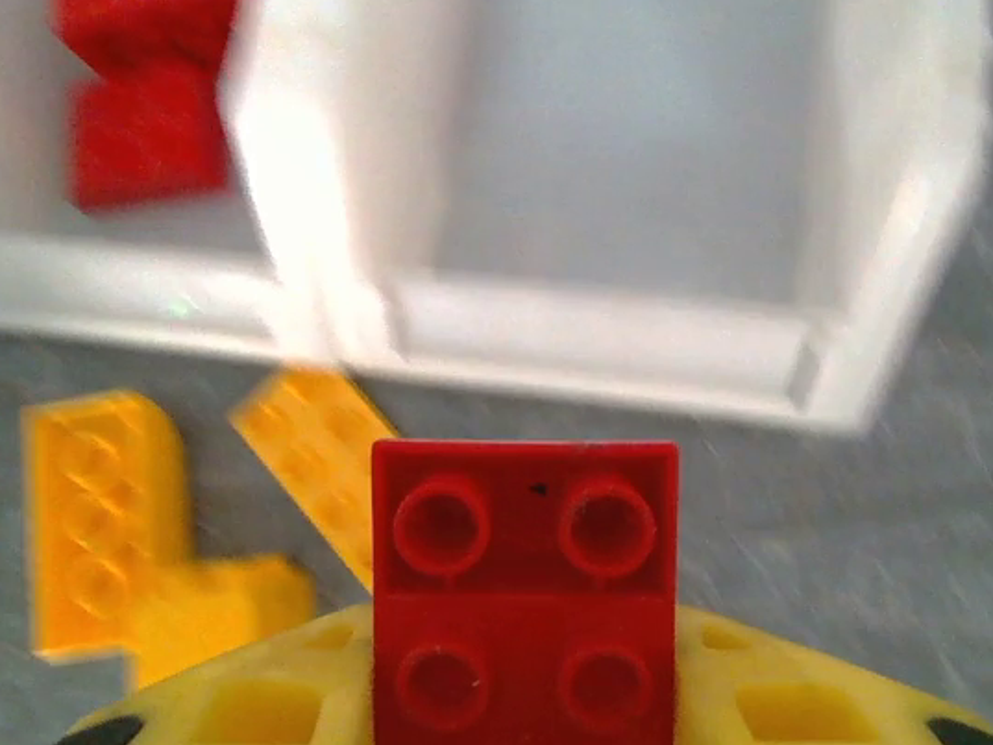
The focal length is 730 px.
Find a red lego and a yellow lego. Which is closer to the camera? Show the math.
Red lego: pixel (526, 670), depth ~ 7.2 cm
Yellow lego: pixel (106, 481), depth ~ 19.0 cm
Depths: 7.2 < 19.0
Closer to the camera: red lego
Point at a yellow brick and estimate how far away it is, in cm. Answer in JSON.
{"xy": [209, 607], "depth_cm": 16.8}
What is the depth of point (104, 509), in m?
0.188
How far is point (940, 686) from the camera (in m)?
0.174
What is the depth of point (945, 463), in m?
0.182
